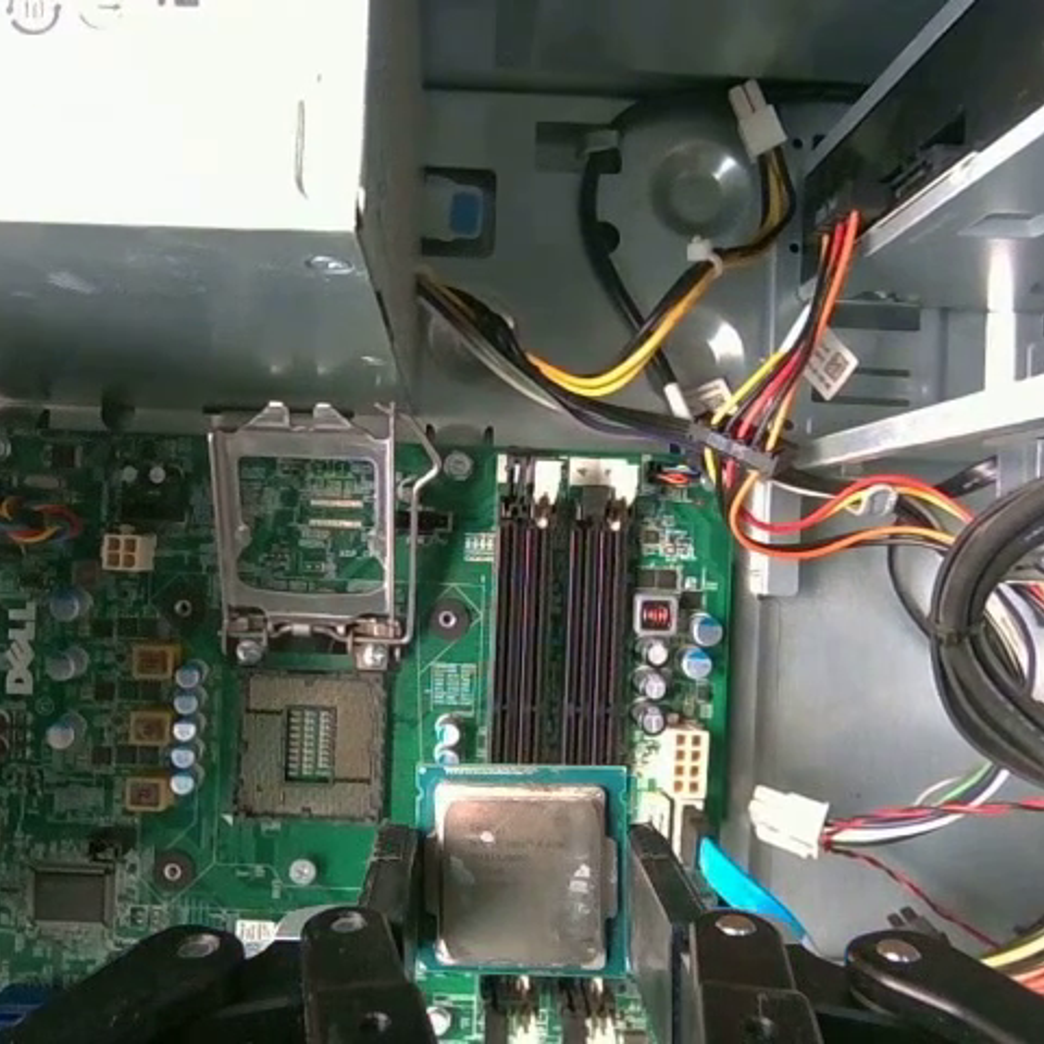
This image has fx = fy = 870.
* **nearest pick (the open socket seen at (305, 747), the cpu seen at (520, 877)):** the cpu
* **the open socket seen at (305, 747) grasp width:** 4.1 centimeters
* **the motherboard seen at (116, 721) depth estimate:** 24.1 centimeters
